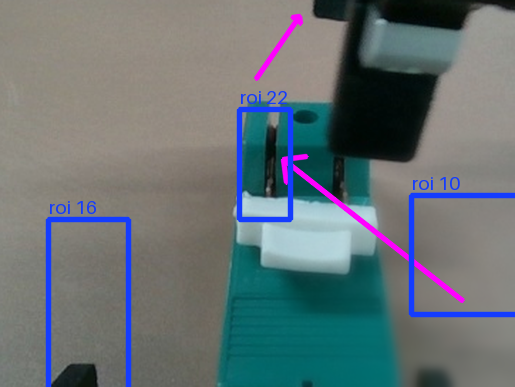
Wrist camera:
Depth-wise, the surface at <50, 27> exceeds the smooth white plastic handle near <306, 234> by 231 mm.
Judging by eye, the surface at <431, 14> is 105 mm from the camera.
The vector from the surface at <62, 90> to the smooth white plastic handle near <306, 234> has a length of 211 mm.
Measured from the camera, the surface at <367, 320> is 138 mm away.
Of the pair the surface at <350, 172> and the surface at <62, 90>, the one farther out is the surface at <62, 90>.
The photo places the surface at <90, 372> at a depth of 149 mm.
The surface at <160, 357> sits 167 mm from the camera.
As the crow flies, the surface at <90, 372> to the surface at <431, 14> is 122 mm.
